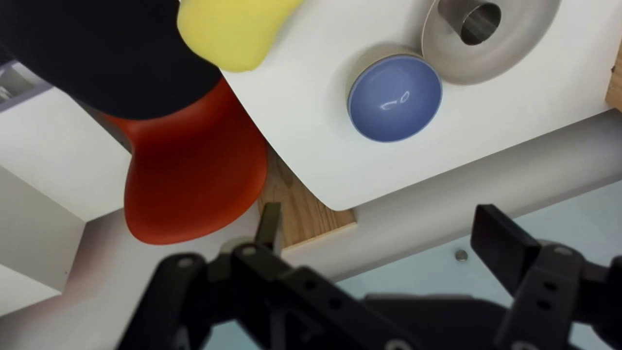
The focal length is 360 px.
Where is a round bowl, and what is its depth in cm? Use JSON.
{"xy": [396, 99], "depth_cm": 62.5}
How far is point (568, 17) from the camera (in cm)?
61.8
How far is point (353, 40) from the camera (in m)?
0.581
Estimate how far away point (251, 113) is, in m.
0.648
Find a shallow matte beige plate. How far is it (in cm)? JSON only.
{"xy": [525, 29], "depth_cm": 59.7}
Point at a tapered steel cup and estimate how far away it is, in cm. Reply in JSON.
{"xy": [470, 20], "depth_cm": 49.3}
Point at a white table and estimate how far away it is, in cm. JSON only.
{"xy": [311, 112], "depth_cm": 66.8}
